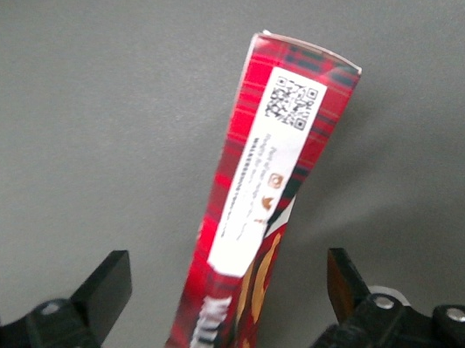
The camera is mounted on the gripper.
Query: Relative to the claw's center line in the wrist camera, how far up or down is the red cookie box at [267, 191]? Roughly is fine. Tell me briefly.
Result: Jog 0.04 m up.
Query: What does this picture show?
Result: A long red plaid box with a white label and a QR code is tilted against a plain grey surface, with two dark gripper fingers at the bottom corners.
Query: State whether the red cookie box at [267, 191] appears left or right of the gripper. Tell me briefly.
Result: It's right for the red cookie box at [267, 191].
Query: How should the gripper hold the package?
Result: Gently across its narrow sides, without crushing it.
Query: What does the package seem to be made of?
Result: It seems to be made of thin printed cardboard.
